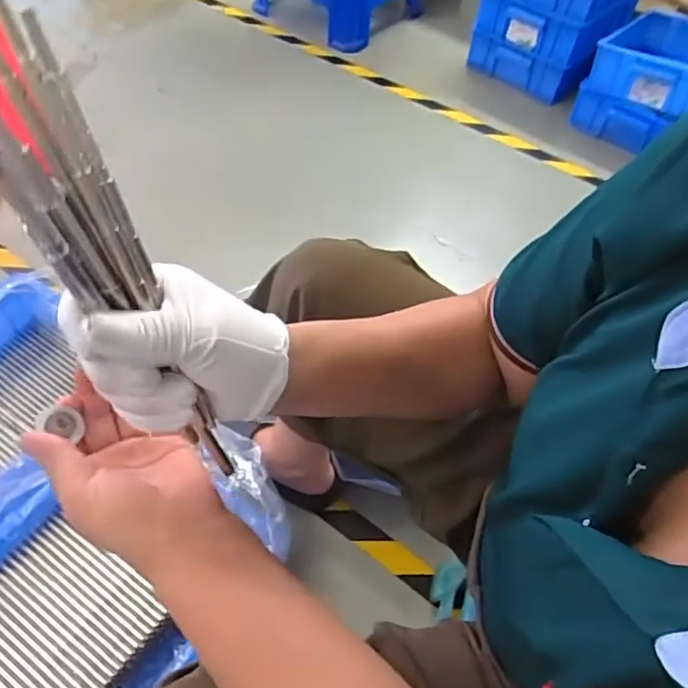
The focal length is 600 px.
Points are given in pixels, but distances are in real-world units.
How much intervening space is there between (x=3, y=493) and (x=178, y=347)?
2.031 ft

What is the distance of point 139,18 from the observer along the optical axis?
1.787m

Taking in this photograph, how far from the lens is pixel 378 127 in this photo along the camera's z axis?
1521 millimetres

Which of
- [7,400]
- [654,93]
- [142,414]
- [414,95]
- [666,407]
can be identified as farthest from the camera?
[414,95]

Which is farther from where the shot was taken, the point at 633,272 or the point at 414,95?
the point at 414,95

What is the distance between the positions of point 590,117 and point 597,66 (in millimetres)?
116

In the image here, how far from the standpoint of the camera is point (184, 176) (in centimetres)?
129.5

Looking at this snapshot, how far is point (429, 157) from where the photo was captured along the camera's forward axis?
4.864ft

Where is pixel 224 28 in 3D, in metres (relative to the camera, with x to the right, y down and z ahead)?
(-0.357, -0.938, 1.834)

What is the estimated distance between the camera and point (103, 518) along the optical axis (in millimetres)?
326

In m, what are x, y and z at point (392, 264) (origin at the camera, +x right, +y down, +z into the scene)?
(0.046, -0.074, 0.565)

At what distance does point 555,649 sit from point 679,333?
0.449 feet

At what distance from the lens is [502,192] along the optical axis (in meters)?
1.408

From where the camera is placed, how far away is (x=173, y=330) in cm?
28.6

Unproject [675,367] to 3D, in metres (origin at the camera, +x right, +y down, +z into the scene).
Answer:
(0.120, 0.009, 0.217)

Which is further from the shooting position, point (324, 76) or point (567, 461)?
point (324, 76)

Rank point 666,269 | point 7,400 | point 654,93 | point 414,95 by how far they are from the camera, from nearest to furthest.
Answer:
1. point 666,269
2. point 7,400
3. point 654,93
4. point 414,95

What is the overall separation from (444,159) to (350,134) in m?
0.235

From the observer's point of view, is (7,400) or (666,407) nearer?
(666,407)

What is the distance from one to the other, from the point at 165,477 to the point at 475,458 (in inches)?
10.84

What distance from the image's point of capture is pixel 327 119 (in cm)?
150.5

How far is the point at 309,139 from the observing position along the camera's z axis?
4.777 feet

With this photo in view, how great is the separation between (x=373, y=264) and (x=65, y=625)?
0.588 metres
